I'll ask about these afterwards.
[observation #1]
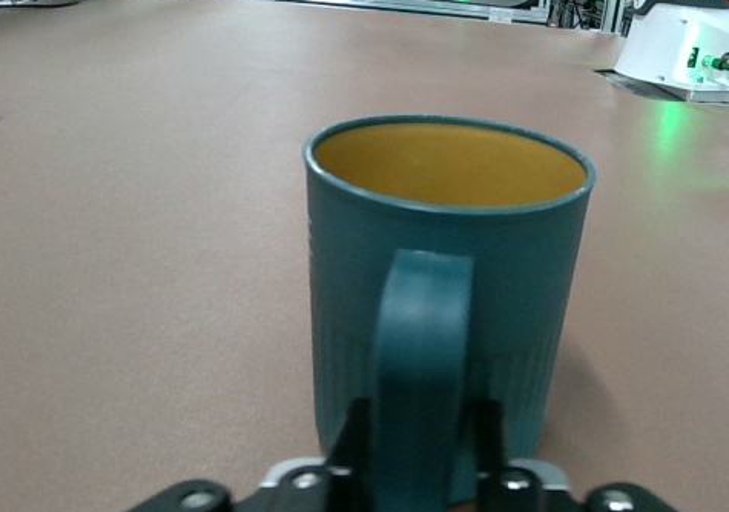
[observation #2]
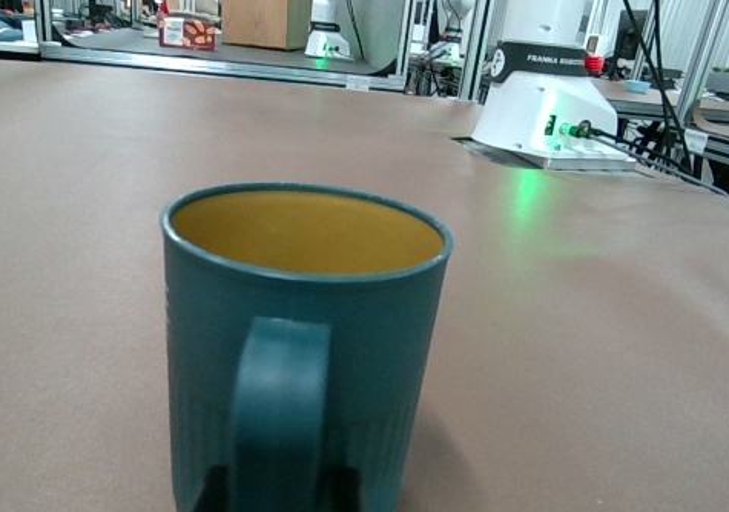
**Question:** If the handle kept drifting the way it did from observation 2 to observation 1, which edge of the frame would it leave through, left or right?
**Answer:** Right

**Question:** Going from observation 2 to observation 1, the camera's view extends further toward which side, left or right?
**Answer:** Left

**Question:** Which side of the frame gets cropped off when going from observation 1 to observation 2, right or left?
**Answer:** Left

